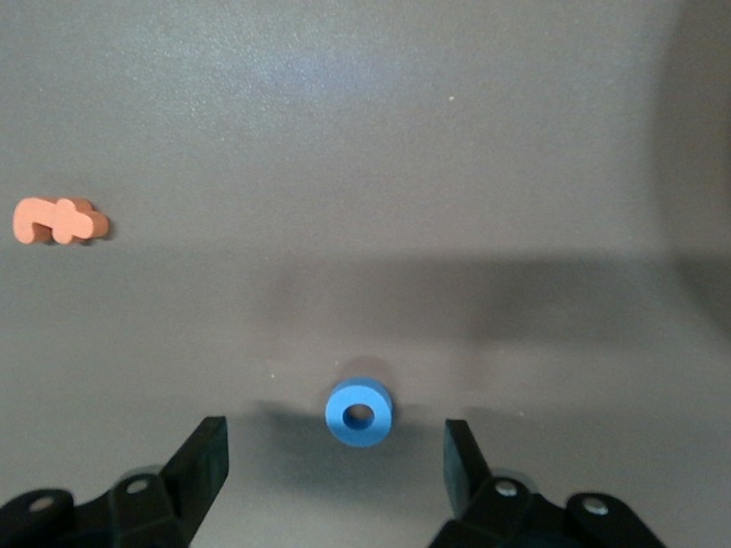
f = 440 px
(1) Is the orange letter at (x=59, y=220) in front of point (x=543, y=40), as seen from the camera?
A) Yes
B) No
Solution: B)
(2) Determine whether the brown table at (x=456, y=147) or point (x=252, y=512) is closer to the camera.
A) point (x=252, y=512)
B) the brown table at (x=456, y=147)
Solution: B)
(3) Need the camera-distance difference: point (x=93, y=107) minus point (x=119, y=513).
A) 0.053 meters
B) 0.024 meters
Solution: A)
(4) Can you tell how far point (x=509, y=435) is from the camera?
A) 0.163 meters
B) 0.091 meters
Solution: A)
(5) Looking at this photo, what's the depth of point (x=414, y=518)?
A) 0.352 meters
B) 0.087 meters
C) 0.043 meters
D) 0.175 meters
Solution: D)
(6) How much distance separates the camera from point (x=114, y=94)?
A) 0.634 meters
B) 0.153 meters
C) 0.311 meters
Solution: B)
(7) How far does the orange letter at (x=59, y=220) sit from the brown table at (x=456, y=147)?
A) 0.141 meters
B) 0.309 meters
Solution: A)
